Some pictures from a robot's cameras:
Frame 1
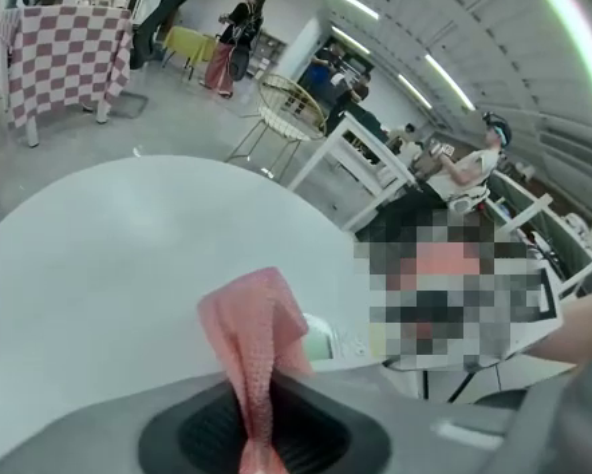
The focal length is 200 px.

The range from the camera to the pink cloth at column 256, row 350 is 85 mm.
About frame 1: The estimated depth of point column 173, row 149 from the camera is 1244 mm.
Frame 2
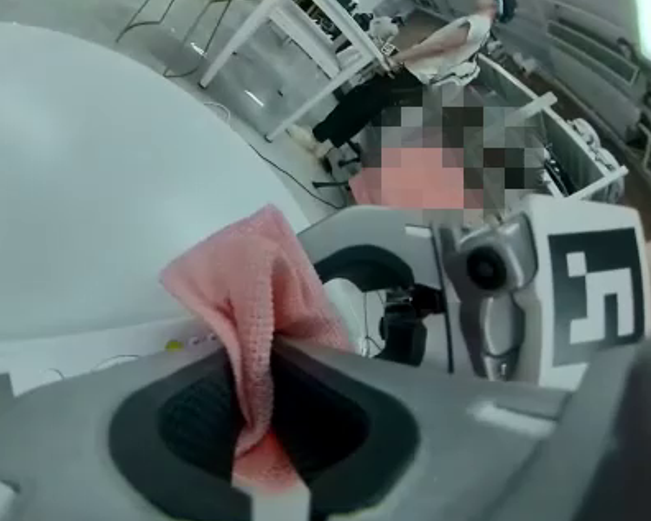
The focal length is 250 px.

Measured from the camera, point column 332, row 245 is 139 mm away.
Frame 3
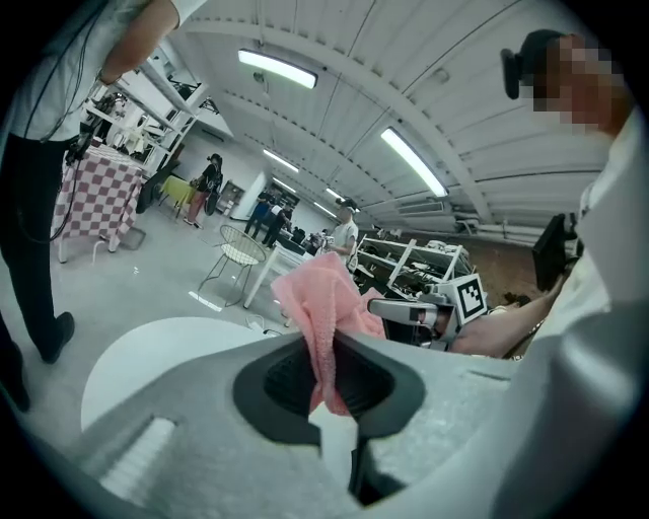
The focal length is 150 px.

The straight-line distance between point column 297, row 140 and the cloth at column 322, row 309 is 4197 mm.
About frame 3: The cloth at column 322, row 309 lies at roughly 97 mm from the camera.
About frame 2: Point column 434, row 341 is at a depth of 137 mm.
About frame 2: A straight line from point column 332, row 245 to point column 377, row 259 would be 25 mm long.
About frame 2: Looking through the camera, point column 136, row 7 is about 711 mm away.
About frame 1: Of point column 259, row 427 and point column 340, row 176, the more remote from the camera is point column 340, row 176.
